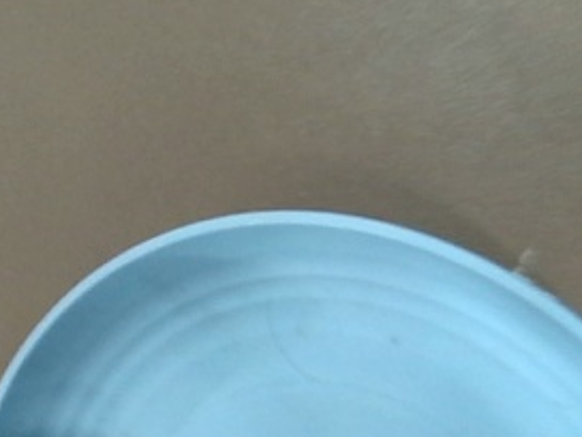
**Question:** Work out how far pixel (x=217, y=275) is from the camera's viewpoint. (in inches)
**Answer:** 8.0

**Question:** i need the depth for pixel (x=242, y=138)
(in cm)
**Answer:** 21.8

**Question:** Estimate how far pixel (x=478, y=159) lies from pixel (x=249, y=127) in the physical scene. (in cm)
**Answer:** 5.8

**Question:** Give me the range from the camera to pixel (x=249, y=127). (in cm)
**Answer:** 21.7

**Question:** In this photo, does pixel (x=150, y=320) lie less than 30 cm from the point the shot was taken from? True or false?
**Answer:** true

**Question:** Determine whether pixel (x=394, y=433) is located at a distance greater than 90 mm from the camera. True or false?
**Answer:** true

